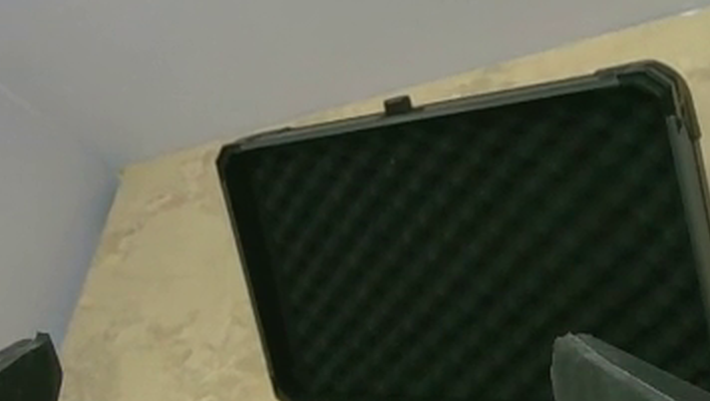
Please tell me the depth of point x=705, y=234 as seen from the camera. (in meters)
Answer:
About 0.48 m
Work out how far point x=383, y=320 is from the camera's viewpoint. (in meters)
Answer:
About 0.63 m
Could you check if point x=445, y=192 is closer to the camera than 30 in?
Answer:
Yes
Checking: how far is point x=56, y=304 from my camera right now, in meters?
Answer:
About 1.01 m
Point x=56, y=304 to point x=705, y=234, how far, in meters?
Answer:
About 0.77 m
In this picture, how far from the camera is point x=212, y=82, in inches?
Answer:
About 37 in
